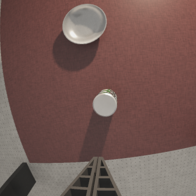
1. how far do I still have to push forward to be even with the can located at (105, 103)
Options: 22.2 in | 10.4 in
10.4 in
